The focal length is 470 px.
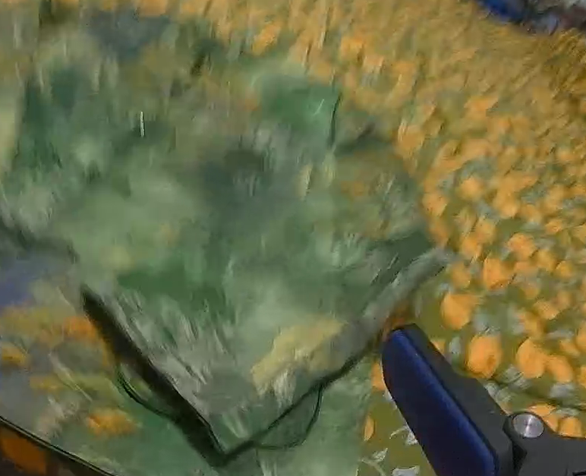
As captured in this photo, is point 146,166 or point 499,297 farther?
point 499,297

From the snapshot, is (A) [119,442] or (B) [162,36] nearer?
(A) [119,442]

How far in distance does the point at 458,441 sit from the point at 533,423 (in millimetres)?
16

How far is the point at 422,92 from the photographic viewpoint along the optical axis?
833 millimetres

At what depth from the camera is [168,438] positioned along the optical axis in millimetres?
251

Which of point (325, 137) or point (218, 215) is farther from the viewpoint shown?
point (325, 137)

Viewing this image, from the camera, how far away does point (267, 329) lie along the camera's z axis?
30.6 centimetres

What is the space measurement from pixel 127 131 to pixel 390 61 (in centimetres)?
64.1

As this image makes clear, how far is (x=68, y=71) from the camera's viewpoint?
1.543ft

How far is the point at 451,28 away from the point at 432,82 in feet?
1.713

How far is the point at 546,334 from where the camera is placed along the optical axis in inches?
19.28

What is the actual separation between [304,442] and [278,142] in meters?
0.318

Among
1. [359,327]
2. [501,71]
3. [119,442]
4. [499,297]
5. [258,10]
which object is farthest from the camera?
[501,71]

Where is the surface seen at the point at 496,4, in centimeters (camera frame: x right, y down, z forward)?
(113.7, -115.5, 208.1)

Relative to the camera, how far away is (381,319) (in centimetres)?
33.4

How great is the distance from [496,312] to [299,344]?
285mm

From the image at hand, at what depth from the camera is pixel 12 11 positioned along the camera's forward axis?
43.0cm

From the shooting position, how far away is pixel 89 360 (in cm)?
26.0

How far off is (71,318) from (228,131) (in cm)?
27.7

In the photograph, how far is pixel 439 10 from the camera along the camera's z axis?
1379 millimetres

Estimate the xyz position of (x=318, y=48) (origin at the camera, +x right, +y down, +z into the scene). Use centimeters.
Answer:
(5.6, -33.9, 80.3)

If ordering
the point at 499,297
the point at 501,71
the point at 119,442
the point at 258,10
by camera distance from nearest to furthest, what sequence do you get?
the point at 119,442 → the point at 499,297 → the point at 258,10 → the point at 501,71

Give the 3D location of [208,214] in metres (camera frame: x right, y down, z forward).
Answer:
(-0.071, -0.020, 0.388)
